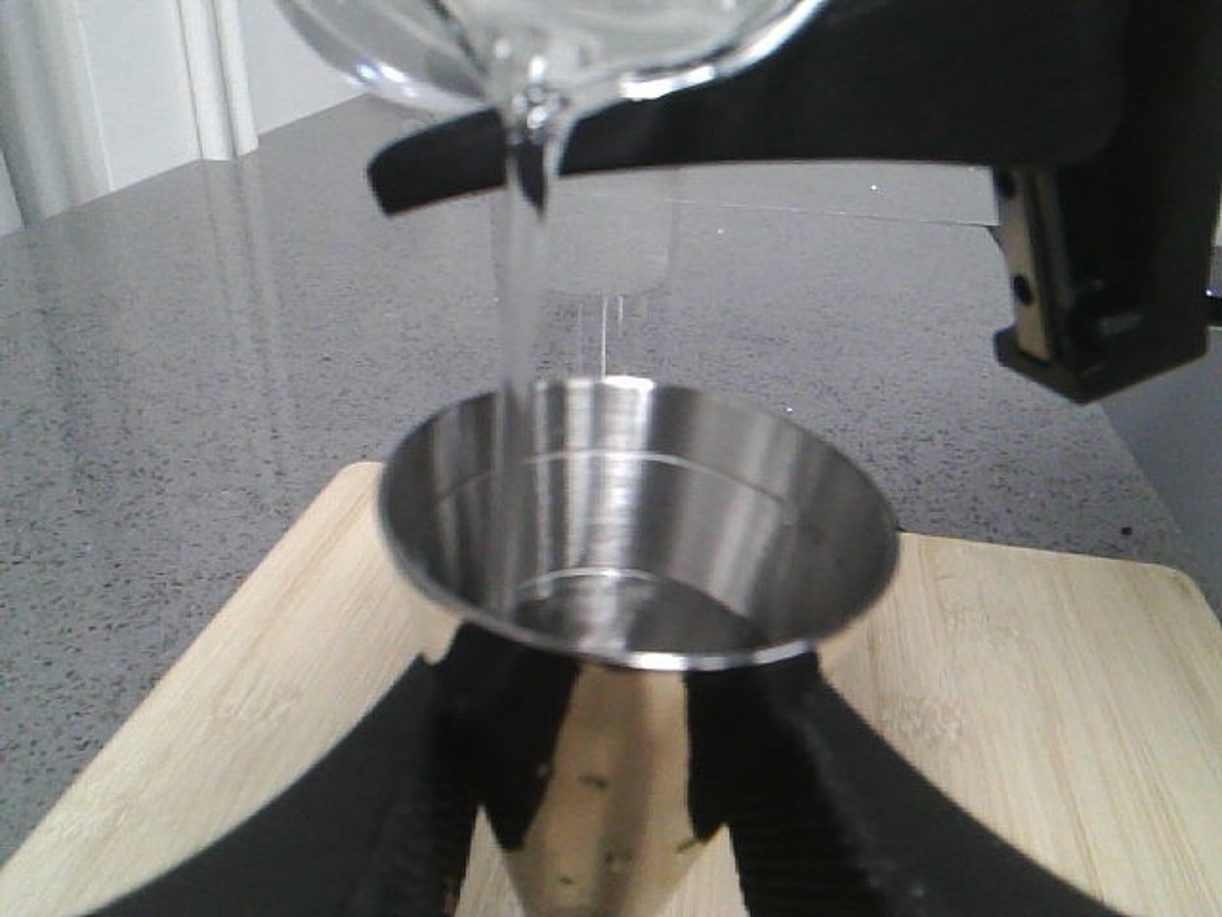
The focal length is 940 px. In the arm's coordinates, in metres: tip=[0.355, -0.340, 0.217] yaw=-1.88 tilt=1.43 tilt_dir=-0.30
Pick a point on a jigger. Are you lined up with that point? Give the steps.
Jigger: pixel (701, 539)
Where the gripper would land if it went straight down: (608, 688)
Offset right in the picture ≈ 0.010 m
Offset up in the picture ≈ 0.000 m
Picture right, in the arm's axes = (cos(yaw), sin(yaw)) = (cos(-1.88), sin(-1.88)) = (-0.304, -0.953)
Picture up, in the arm's axes = (-sin(yaw), cos(yaw)) = (0.953, -0.304)
Move = offset right × picture right + offset up × picture up = 0.010 × (-0.304, -0.953) + 0.000 × (0.953, -0.304) = (-0.003, -0.010) m
Target = tip + move = (0.355, -0.340) + (-0.003, -0.010) = (0.352, -0.350) m
Distance to move = √((-0.003)² + (-0.010)²) = 0.010 m
Lined up (within 0.02 m)? 0.010 < 0.02, so yes
